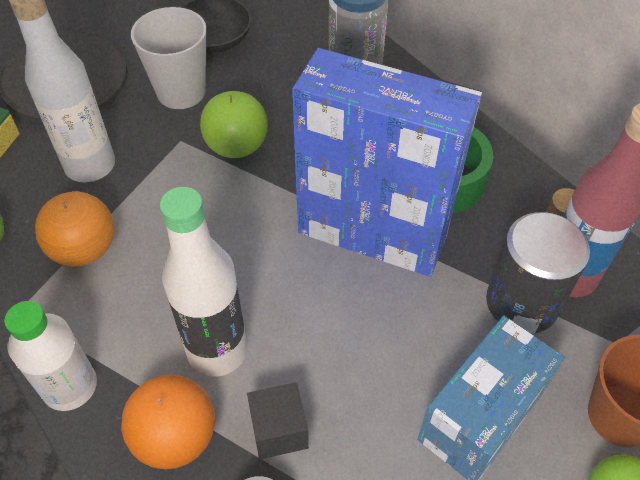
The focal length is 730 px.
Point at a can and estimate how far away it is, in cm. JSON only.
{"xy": [537, 270], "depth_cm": 64.2}
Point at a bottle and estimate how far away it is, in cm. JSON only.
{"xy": [49, 356], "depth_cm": 60.6}
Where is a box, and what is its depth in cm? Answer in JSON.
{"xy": [379, 157], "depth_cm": 65.1}
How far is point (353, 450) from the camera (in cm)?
65.9
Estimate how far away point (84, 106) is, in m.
0.762
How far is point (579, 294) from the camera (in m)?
0.749
